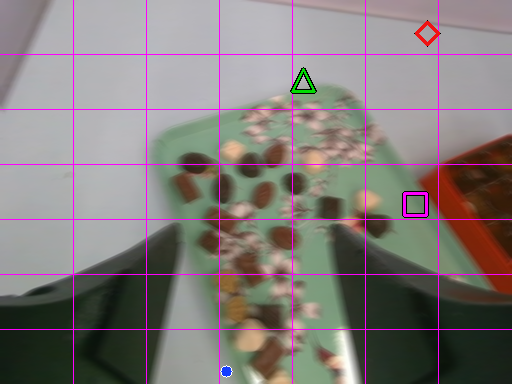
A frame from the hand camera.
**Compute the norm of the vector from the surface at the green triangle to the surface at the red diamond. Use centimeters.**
30.1 centimeters.

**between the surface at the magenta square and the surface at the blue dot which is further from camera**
The surface at the magenta square.

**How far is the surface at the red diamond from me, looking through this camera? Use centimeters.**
59.3 centimeters.

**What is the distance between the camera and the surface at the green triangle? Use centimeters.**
49.2 centimeters.

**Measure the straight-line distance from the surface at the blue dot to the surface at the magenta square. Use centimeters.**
31.0 centimeters.

